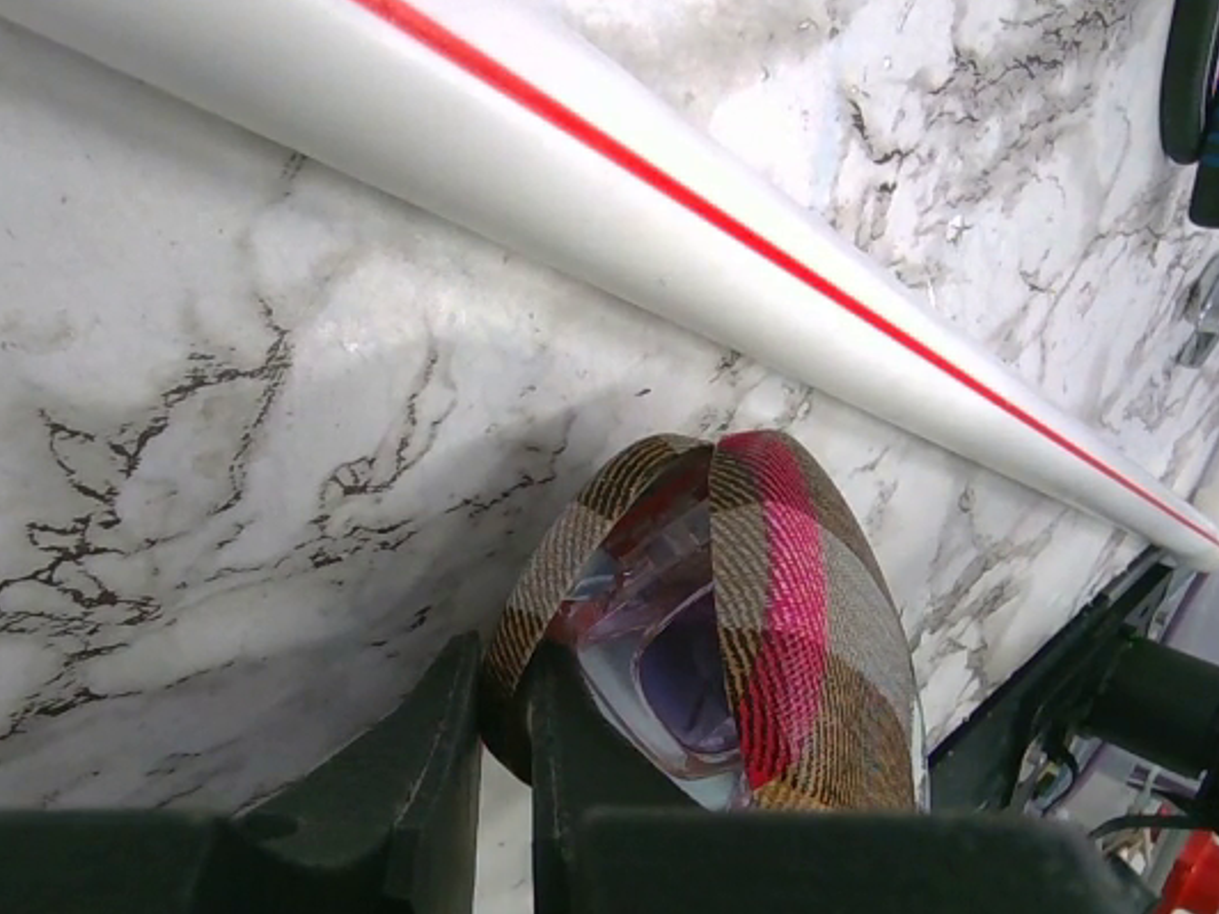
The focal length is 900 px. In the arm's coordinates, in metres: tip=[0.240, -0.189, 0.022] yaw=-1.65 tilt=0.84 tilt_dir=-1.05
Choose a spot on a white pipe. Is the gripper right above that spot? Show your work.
White pipe: pixel (447, 97)
Where the gripper would land: (510, 658)
Gap right in the picture ≈ -0.023 m
Gap up in the picture ≈ 0.083 m
Picture right, in the arm's axes = (cos(yaw), sin(yaw)) = (cos(-1.65), sin(-1.65)) = (-0.079, -0.997)
Picture up, in the arm's axes = (-sin(yaw), cos(yaw)) = (0.997, -0.079)
Move = gap right * picture right + gap up * picture up = -0.023 * (-0.079, -0.997) + 0.083 * (0.997, -0.079) = (0.085, 0.016) m
New position = tip + move = (0.240, -0.189) + (0.085, 0.016) = (0.325, -0.173) m
Length of the move = sqrt(0.085^2 + 0.016^2) = 0.086 m
Lined up (within 0.02 m)? 0.086 >= 0.02, so no
